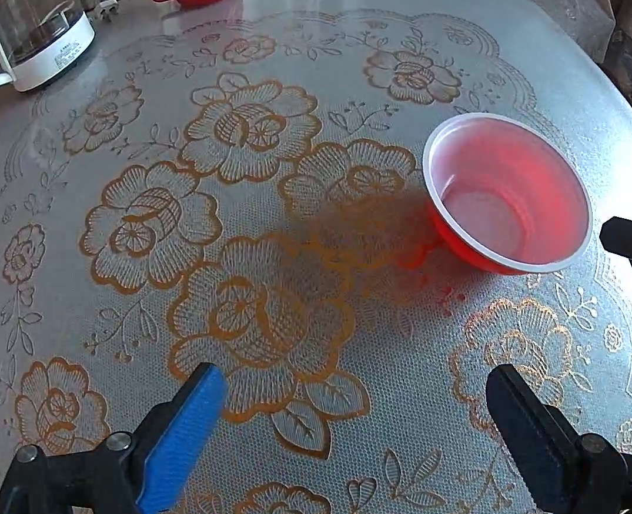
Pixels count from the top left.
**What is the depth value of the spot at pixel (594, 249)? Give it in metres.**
0.224 m.

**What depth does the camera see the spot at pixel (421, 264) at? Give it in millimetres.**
221 mm.

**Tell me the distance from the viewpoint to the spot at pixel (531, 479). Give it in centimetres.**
6.3 cm.

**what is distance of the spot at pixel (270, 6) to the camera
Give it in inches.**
14.5 in.

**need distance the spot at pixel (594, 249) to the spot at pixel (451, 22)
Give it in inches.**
12.7 in.

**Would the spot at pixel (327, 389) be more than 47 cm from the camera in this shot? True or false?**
False.

